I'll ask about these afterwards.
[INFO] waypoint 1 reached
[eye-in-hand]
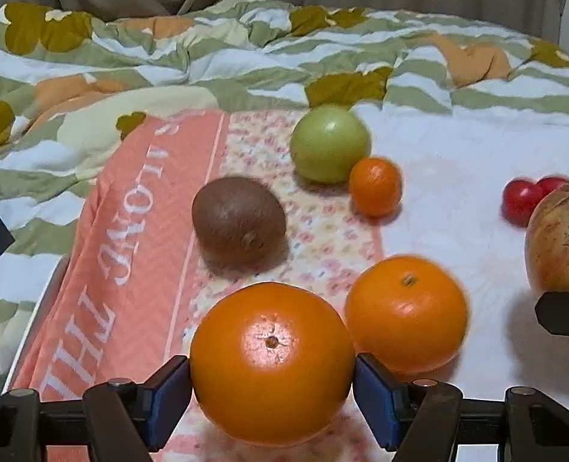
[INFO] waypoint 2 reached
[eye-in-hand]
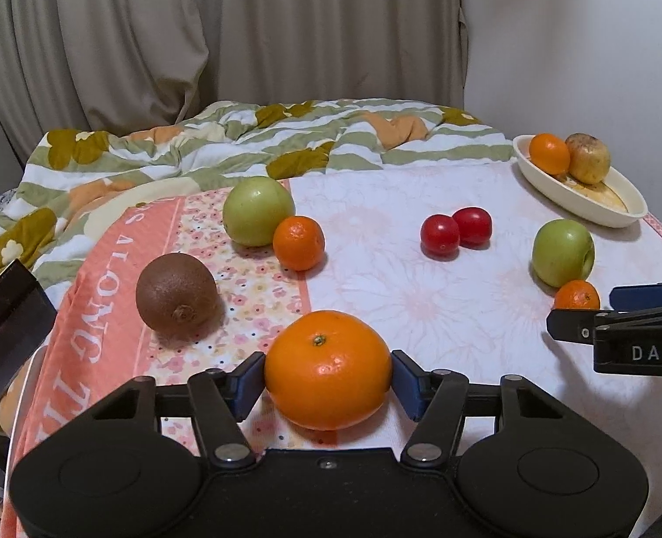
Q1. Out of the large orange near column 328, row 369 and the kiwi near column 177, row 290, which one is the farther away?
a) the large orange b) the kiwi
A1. b) the kiwi

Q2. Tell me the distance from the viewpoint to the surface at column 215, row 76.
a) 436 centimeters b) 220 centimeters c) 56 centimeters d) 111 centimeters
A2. d) 111 centimeters

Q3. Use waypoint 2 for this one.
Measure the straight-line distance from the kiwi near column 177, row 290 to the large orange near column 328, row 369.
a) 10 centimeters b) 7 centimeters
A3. a) 10 centimeters

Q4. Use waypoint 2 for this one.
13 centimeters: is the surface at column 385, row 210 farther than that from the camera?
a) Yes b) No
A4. a) Yes

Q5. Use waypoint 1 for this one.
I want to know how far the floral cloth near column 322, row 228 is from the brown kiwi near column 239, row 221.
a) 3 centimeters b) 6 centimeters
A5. b) 6 centimeters

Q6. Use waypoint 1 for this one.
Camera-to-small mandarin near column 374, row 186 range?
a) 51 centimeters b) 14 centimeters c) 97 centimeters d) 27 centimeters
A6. d) 27 centimeters

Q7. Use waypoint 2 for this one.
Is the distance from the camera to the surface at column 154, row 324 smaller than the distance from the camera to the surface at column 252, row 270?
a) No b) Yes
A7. b) Yes

